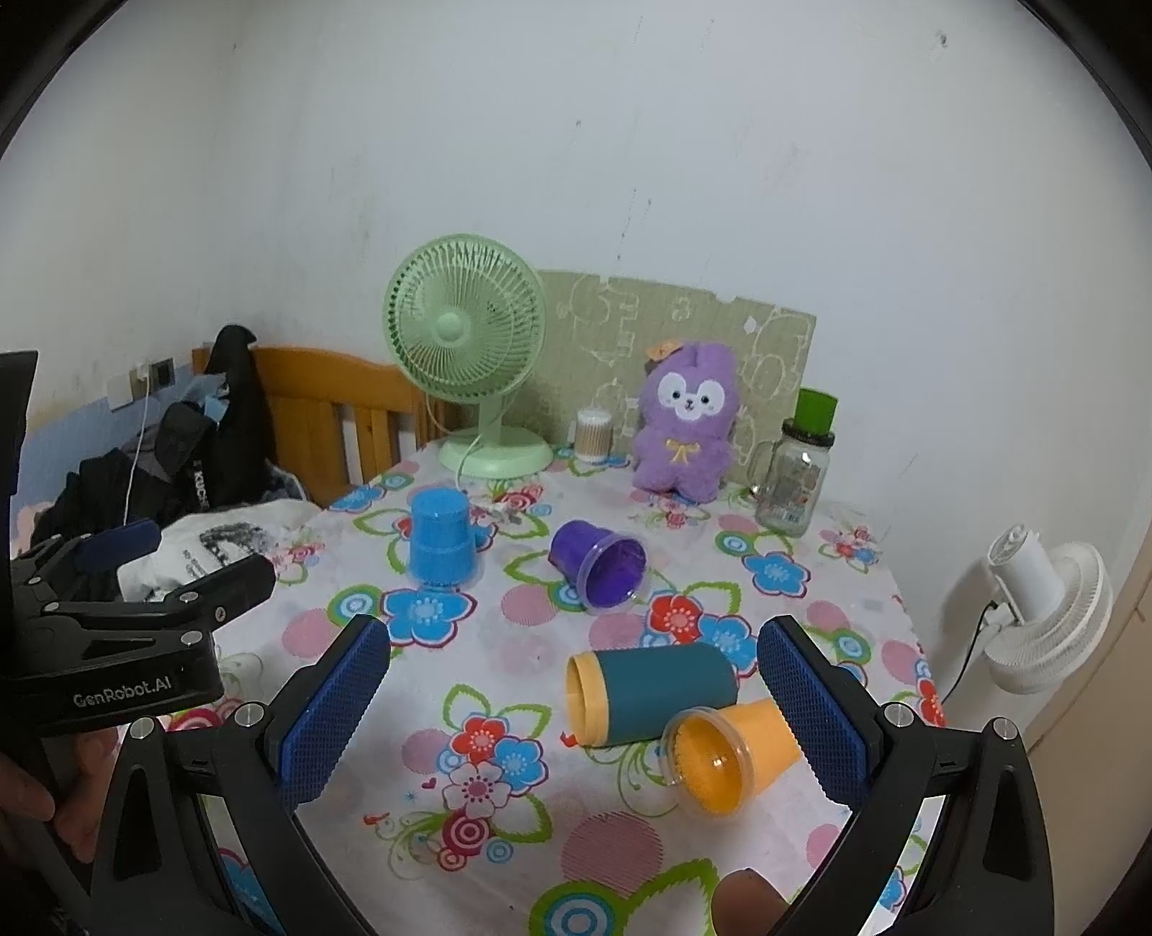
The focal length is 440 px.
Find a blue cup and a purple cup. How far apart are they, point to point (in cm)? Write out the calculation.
Blue cup: at (441, 547), depth ≈ 38.0 cm
Purple cup: at (613, 577), depth ≈ 40.8 cm
Difference across the image ≈ 15.7 cm
Depth difference = 40.8 - 38.0 = 2.8 cm
Total distance = sqrt(difference across the image^2 + depth difference^2) = sqrt(15.7^2 + 2.8^2) = 15.9 cm
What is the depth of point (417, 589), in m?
0.393
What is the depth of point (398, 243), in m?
0.672
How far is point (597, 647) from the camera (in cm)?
35.1
